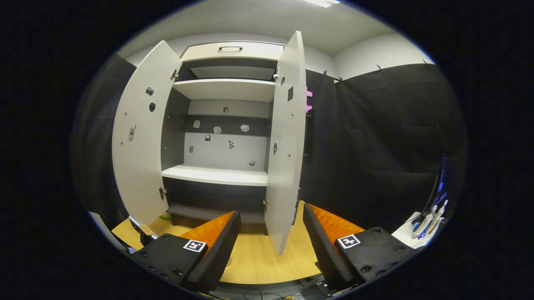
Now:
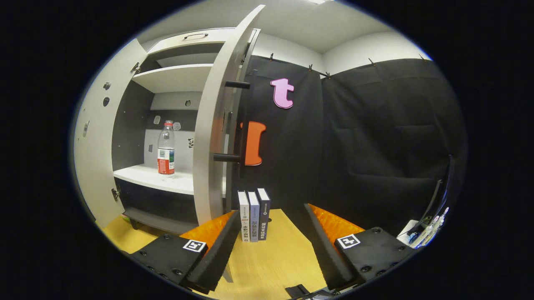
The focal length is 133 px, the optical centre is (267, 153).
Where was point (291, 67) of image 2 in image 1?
[308, 73]
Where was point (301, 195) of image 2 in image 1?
[318, 189]
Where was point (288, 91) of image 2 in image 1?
[308, 97]
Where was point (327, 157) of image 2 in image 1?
[342, 154]
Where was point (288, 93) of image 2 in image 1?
[308, 99]
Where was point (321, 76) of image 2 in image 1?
[335, 80]
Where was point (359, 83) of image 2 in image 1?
[369, 89]
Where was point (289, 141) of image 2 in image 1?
[310, 141]
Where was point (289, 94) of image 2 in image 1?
[308, 100]
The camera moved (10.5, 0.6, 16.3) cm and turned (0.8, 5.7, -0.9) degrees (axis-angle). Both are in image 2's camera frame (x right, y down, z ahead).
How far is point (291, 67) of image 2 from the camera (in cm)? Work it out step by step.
In image 1: (308, 73)
Lens distortion: too large to triangulate
Depth ≈ 100.5 cm
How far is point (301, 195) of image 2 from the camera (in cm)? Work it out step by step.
In image 1: (318, 189)
Lens distortion: too large to triangulate
Depth ≈ 109.9 cm
